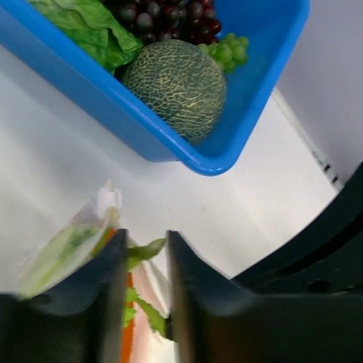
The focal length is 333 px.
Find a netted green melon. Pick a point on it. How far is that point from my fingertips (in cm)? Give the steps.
Where the fingertips would meet: pixel (150, 239), depth ≈ 14.9 cm
Netted green melon: pixel (174, 85), depth ≈ 31.5 cm
Forward = object depth - fingertip depth = 31.5 - 14.9 = 16.6 cm
Right of the fingertips ≈ 2.1 cm
Down from the fingertips ≈ -12.6 cm
Total distance = √(forward² + right² + down²) = √(16.6² + 2.1² + (-12.6)²) = 20.9 cm
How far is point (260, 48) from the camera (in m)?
0.421
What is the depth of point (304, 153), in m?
0.574
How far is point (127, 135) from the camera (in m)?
0.380
